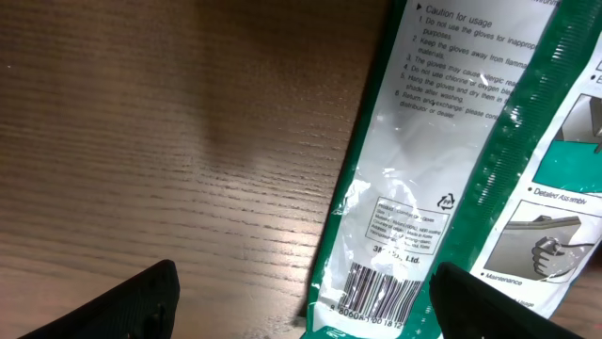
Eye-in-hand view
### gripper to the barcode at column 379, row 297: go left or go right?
Pretty sure it's right.

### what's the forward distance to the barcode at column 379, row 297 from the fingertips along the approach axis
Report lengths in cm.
3.8 centimeters.

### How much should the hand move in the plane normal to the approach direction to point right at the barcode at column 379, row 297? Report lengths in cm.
Go 3.9 centimeters right and 5.1 centimeters down.

